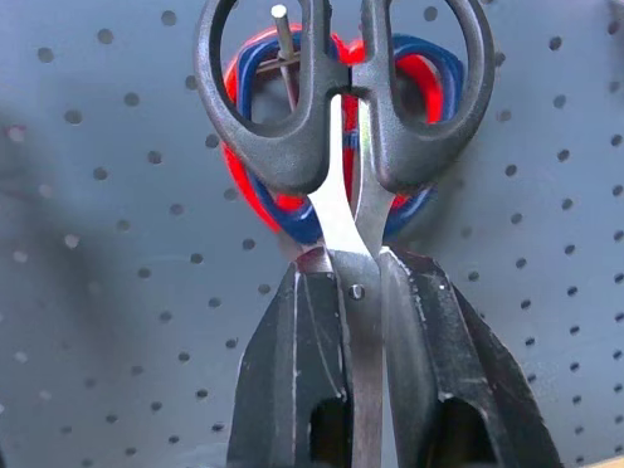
What depth does the camera see the black-handled scissors @ 345,64 at?
1) 0.367 metres
2) 0.050 metres
3) 0.097 metres
4) 0.189 metres
Answer:
3
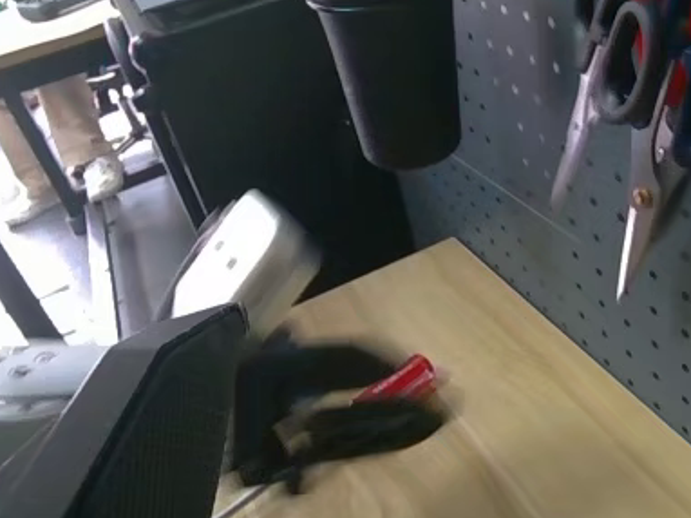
What depth does the camera see the surface at 554,2 at?
1) 0.231 metres
2) 0.511 metres
3) 0.760 metres
4) 0.344 metres
Answer:
4
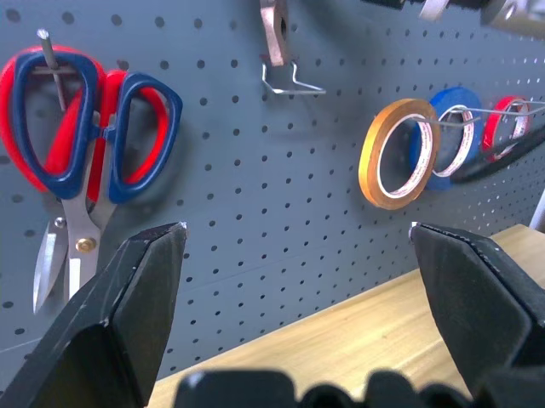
What depth does the camera see the yellow-tan tape @ 397,152 at?
1) 0.500 metres
2) 0.347 metres
Answer:
2
